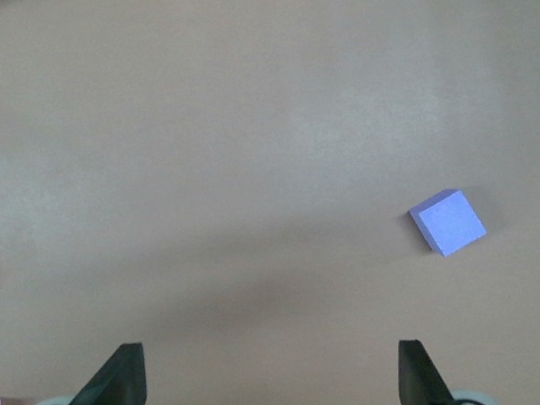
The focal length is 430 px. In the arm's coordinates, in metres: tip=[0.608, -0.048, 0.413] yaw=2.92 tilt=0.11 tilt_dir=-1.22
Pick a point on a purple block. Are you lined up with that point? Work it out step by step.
Purple block: pixel (446, 219)
Spot straight below the gripper: (310, 228)
Error right in the image ≈ 0.166 m
Error up in the image ≈ 0.016 m
Image right, in the arm's axes = (cos(yaw), sin(yaw)) = (cos(2.92), sin(2.92)) = (-0.976, 0.220)
Image up, in the arm's axes = (-sin(yaw), cos(yaw)) = (-0.220, -0.976)
Move = error right × image right + error up × image up = 0.166 × (-0.976, 0.220) + 0.016 × (-0.220, -0.976) = (-0.166, 0.021) m
Target = tip + move = (0.608, -0.048) + (-0.166, 0.021) = (0.442, -0.027) m
Length of the move = √((-0.166)² + 0.021²) = 0.167 m
Lined up (within 0.02 m)? 0.167 ≥ 0.02, so no
